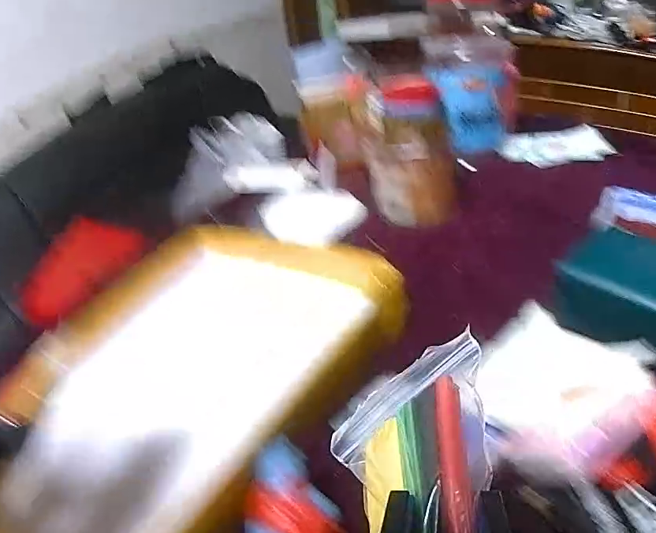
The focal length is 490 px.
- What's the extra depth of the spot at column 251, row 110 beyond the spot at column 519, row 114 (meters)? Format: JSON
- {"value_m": 0.89}
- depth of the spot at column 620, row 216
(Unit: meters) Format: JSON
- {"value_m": 0.41}
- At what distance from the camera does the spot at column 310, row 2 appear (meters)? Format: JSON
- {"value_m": 1.63}
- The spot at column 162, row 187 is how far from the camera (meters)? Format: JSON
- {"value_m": 1.36}
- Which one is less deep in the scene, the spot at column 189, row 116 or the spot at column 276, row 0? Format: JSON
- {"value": "spot at column 189, row 116"}
